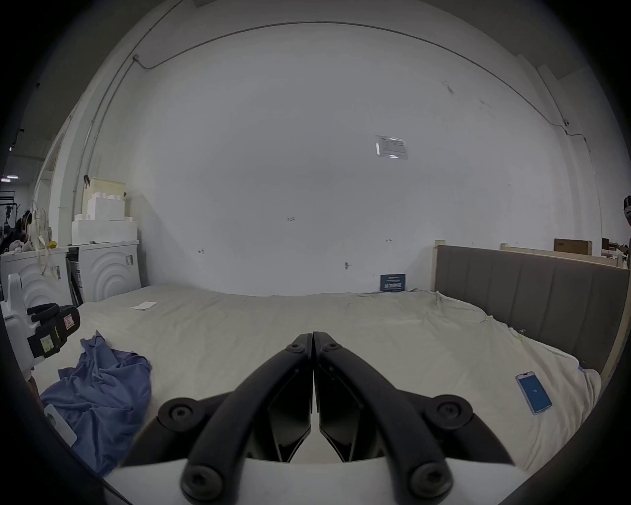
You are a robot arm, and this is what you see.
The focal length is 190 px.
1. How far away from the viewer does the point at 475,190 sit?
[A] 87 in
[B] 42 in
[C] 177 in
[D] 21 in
B
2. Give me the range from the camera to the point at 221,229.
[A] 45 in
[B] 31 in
A
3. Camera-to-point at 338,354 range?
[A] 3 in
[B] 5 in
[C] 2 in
A
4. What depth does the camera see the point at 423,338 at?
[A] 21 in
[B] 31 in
A
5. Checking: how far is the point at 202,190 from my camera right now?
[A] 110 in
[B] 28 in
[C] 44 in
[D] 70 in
C
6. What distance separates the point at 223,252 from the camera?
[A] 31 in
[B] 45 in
B
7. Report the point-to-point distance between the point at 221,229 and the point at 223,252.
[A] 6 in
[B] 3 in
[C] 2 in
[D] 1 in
A
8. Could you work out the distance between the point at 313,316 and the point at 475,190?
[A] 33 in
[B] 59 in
B
